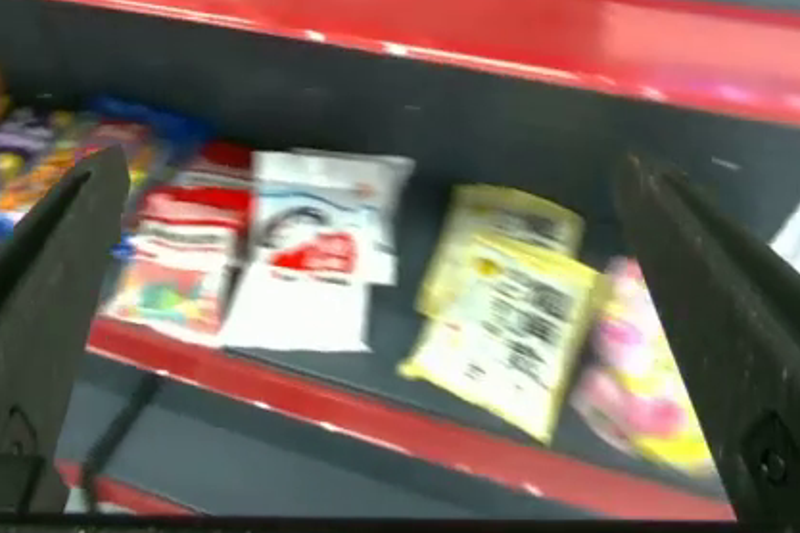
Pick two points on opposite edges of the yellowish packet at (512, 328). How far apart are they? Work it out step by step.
True span: about 12.0 cm
Opposite edges: (453, 300), (574, 358)
Span in pixels = sqrt((574 - 453)^2 + (358 - 300)^2) = 134 px
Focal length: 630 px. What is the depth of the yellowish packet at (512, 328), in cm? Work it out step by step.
Distance = focal length * true span / span in pixels = 630 * 12.0 / 134 = 56.4 cm
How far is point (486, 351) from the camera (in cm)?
58.1
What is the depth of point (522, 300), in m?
0.62
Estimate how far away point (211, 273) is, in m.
0.64
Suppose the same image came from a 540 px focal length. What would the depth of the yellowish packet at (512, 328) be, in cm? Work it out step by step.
Distance = focal length * true span / span in pixels = 540 * 12.0 / 134 = 48.4 cm
